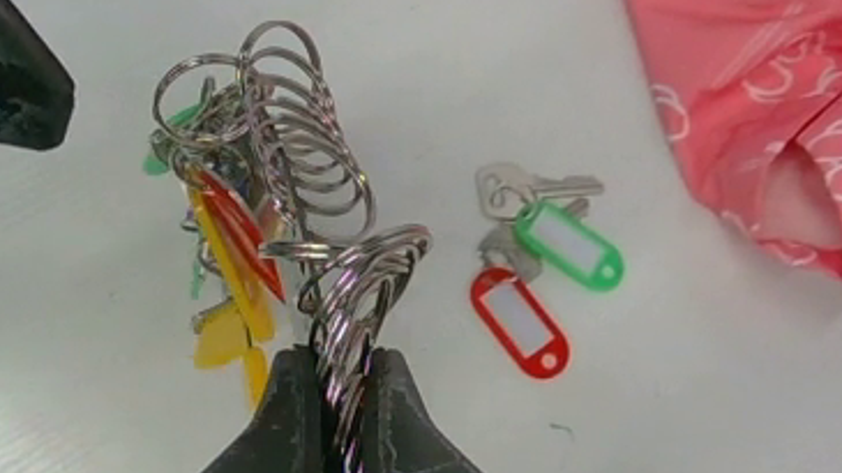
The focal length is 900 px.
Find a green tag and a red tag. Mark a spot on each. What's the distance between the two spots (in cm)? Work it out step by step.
Green tag: at (547, 229), depth ≈ 36.3 cm
Red tag: at (506, 303), depth ≈ 35.4 cm
Difference in the image plane ≈ 3.4 cm
Depth difference = 36.3 − 35.4 = 0.9 cm
Total distance = √(difference in the image plane² + depth difference²) = √(3.4² + 0.9²) = 3.5 cm
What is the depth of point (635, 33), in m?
0.400
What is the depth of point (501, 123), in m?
0.381
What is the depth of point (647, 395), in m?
0.348
